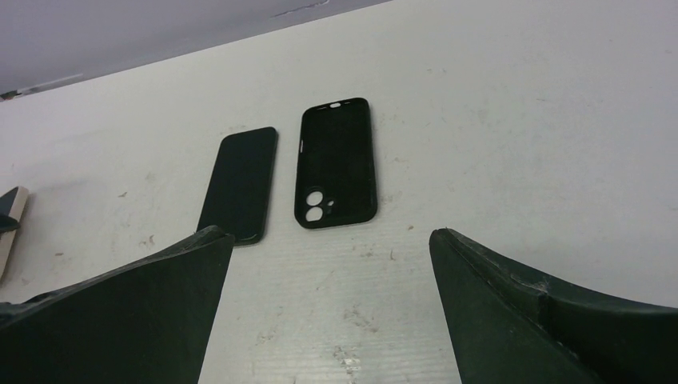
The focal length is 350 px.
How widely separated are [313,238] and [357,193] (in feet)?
0.187

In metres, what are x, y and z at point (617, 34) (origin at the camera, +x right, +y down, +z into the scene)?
(0.280, -0.157, 0.341)

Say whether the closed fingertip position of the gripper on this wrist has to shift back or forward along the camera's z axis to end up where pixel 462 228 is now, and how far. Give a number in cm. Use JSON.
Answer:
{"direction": "forward", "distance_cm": 12.6}

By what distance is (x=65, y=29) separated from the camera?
606mm

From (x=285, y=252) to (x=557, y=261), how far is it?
0.212m

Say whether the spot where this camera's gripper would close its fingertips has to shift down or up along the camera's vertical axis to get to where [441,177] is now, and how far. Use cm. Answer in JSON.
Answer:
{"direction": "up", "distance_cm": 3.1}

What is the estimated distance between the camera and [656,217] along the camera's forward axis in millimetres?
239

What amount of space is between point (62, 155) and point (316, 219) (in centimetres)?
44.0

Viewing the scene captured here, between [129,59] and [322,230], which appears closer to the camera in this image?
[322,230]

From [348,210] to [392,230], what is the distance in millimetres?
43

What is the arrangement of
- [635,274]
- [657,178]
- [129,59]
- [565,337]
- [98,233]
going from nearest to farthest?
[565,337] → [635,274] → [657,178] → [98,233] → [129,59]

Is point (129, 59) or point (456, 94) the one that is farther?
point (129, 59)

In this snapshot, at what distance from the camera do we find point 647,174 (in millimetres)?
257

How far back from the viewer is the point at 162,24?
591 mm

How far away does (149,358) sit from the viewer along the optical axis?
0.086 m

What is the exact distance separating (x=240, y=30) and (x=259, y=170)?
1.114 ft

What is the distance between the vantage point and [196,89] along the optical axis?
505mm

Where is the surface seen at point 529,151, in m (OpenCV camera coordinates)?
(0.166, -0.034, 0.296)

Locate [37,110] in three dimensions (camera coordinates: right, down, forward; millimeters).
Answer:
(-541, -146, 620)

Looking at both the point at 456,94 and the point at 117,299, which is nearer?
the point at 117,299

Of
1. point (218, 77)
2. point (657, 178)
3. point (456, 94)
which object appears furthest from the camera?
point (218, 77)

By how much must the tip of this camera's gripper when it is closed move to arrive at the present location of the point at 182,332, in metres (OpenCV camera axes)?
(-0.044, 0.024, -0.045)

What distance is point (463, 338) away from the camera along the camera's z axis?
4.50 inches

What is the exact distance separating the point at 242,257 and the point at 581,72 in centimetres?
36.4

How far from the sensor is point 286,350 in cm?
26.1

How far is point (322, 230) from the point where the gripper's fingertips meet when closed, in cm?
16.2

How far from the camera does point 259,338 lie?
0.272m
